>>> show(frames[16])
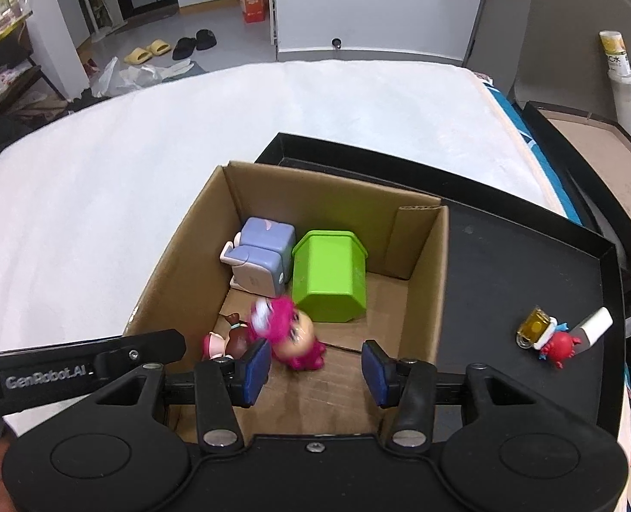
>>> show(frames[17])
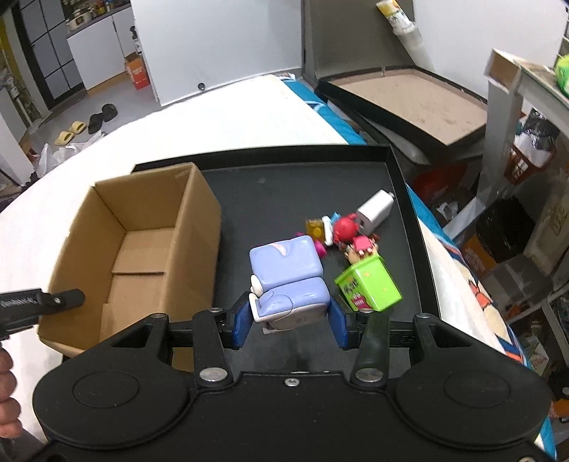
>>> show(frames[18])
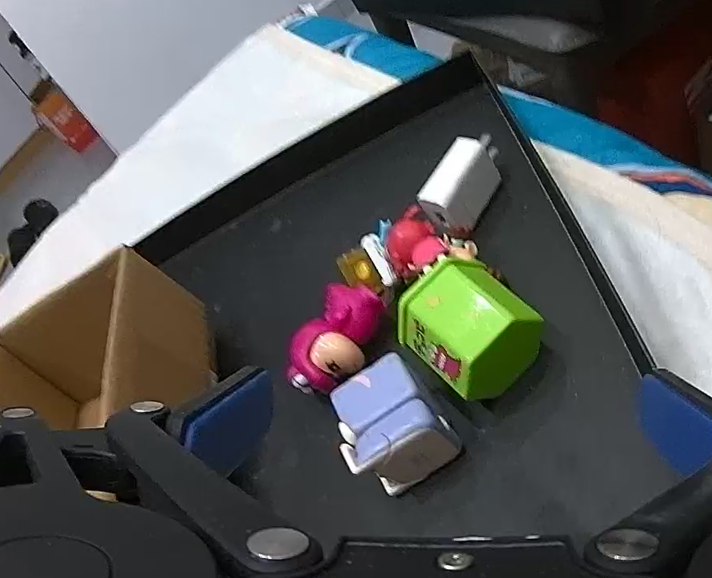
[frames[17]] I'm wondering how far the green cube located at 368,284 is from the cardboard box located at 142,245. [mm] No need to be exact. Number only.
271
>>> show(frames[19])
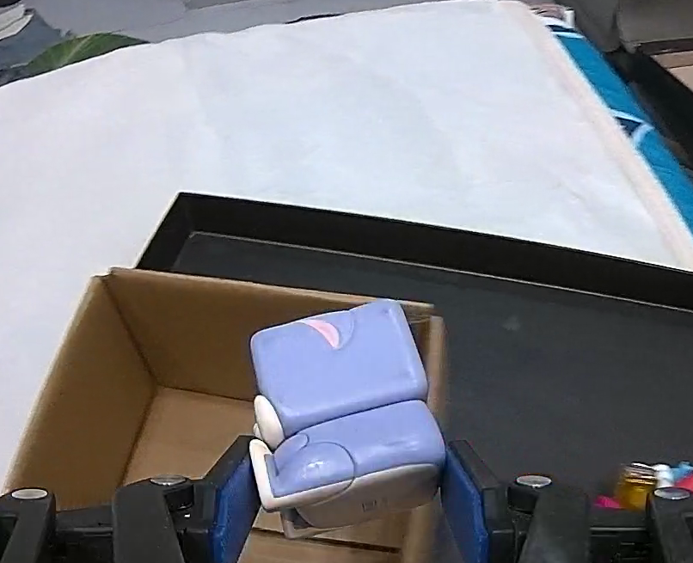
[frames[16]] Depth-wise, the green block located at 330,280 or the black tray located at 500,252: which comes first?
green block
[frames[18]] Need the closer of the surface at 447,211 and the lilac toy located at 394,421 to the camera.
lilac toy located at 394,421
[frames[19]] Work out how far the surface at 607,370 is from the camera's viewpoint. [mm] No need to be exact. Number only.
342
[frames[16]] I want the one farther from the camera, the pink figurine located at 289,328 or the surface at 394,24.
surface at 394,24
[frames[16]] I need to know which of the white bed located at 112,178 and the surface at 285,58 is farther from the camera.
surface at 285,58
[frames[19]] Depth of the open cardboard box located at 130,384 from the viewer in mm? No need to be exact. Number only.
302
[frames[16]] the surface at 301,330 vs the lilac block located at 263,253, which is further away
lilac block located at 263,253
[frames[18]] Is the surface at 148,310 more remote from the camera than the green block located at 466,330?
yes
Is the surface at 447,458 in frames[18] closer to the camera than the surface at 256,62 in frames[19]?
yes
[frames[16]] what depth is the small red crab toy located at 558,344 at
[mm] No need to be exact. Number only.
205
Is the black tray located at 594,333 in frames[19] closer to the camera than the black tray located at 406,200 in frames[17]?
no
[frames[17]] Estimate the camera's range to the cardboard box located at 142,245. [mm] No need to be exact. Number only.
301
